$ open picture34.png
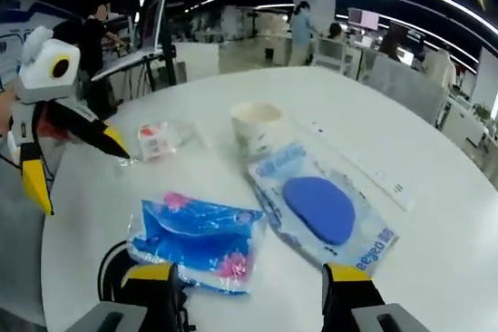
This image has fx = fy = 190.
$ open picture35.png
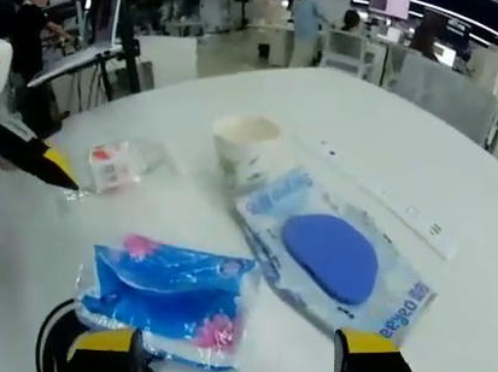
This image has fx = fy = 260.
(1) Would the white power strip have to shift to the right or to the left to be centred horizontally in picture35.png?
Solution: left
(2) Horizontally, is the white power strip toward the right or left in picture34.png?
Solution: right
